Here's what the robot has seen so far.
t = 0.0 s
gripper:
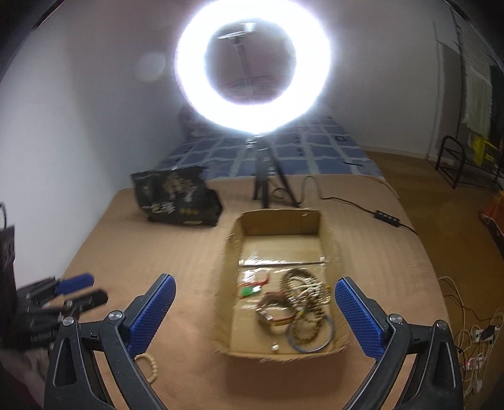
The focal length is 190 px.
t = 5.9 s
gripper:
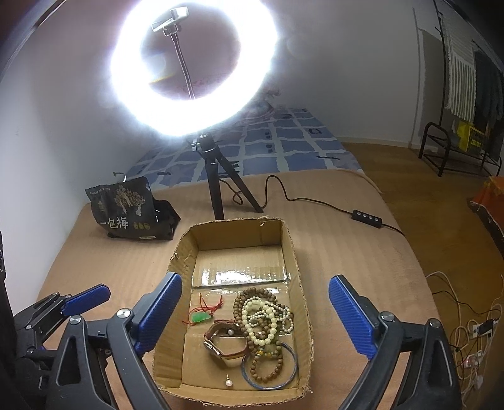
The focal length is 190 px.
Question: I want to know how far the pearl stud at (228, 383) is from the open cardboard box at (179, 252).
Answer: approximately 0.207 m

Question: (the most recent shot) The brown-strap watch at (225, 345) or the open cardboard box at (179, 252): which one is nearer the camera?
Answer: the brown-strap watch

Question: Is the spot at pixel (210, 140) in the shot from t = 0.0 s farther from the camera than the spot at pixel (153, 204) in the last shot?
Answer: yes

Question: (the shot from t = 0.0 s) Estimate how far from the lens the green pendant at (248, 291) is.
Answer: approximately 0.311 m

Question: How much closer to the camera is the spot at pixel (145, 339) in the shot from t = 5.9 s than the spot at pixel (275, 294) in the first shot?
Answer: 0.223 m

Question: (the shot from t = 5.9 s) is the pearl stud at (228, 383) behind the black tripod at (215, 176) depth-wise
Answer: no

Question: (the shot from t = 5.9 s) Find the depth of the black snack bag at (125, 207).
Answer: approximately 0.360 m

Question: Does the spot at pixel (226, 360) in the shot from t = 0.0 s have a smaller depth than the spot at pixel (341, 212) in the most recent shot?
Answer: yes

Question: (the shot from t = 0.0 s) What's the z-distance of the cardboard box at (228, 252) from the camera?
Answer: approximately 0.320 m

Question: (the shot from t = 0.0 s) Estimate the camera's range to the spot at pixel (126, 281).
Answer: approximately 0.352 m

